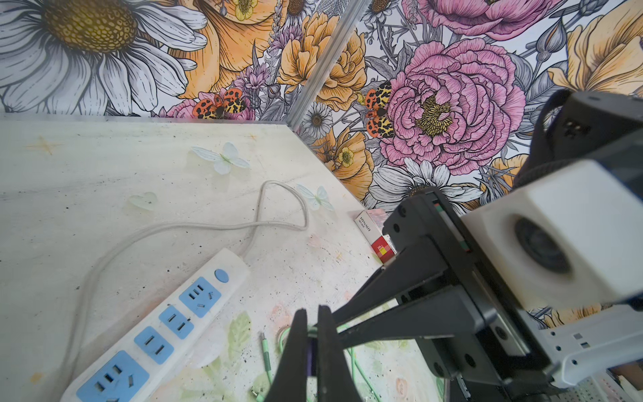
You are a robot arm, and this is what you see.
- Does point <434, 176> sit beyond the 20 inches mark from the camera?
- yes
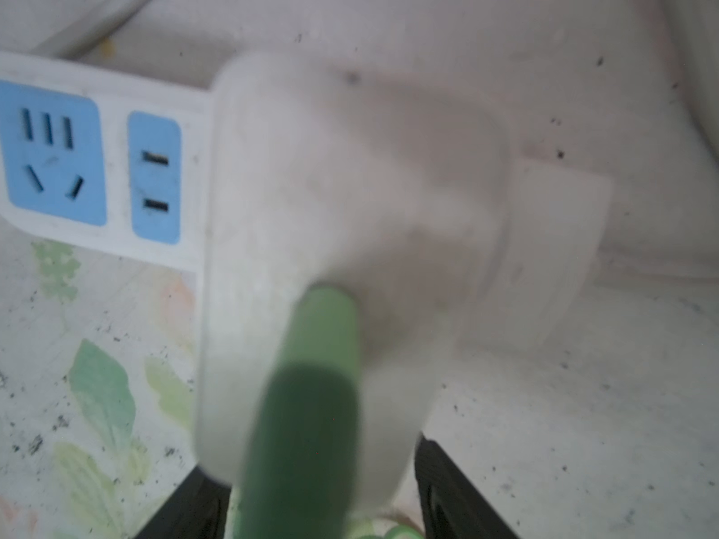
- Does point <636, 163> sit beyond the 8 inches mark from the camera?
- no
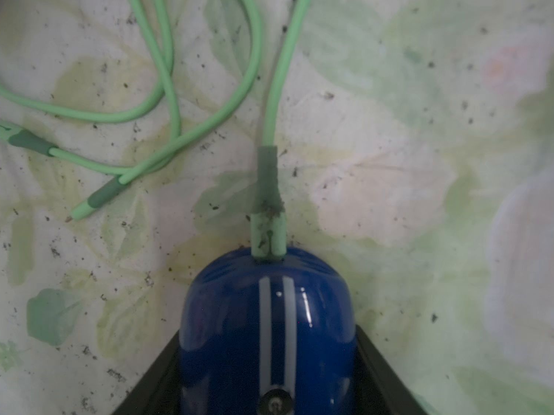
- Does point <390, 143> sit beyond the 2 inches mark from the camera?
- yes
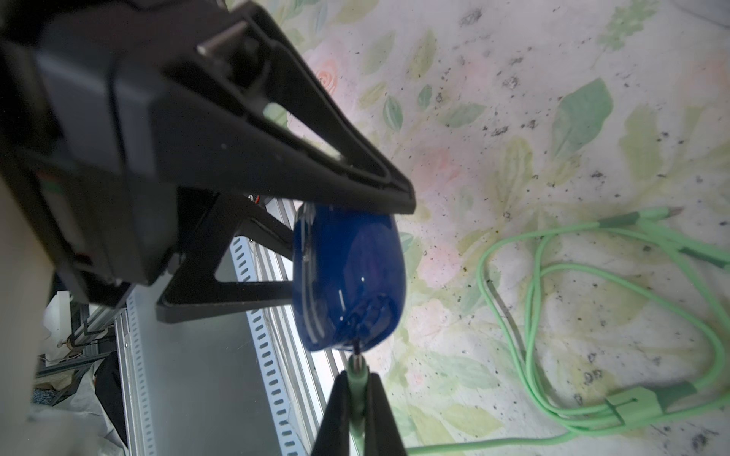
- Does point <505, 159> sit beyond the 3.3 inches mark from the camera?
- yes
